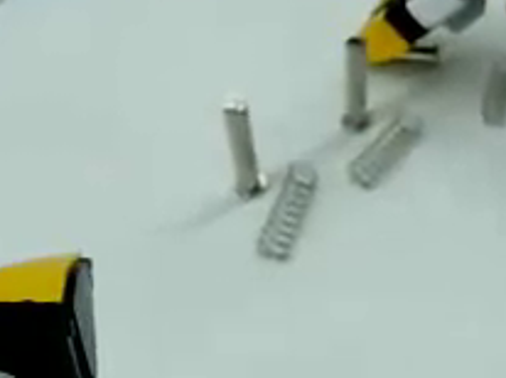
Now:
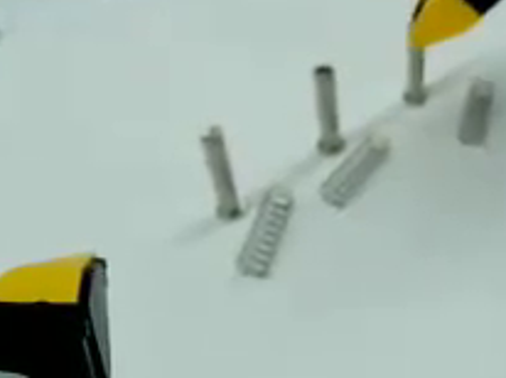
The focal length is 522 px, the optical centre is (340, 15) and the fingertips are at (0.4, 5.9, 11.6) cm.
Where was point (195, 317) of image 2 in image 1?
[209, 303]
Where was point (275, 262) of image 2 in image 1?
[296, 244]
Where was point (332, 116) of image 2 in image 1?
[360, 91]
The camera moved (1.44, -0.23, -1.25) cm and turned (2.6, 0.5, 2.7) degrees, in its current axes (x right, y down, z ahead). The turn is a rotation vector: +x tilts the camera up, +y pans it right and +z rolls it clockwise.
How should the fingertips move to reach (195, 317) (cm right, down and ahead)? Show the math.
Same point in image 1: (209, 303)
Lens distortion: too large to triangulate
Depth ≈ 20.9 cm
Right of the camera ≈ -6.8 cm
Down from the camera ≈ 14.2 cm
From the fingertips = (right, down, depth) - fingertips = (-6.8, 14.2, 20.9) - (0.4, 5.9, 11.6) = (-7.2, 8.3, 9.3) cm
If I closed now, would that point be between the fingertips? no
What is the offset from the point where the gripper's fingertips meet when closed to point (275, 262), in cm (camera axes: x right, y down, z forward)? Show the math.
Same point in image 1: (296, 244)
Lens distortion: too large to triangulate
Depth ≈ 23.9 cm
Right of the camera ≈ -3.2 cm
Down from the camera ≈ 12.4 cm
From the fingertips = (right, down, depth) - fingertips = (-3.2, 12.4, 23.9) - (0.4, 5.9, 11.6) = (-3.6, 6.5, 12.3) cm
If I closed now, would that point be between the fingertips? no
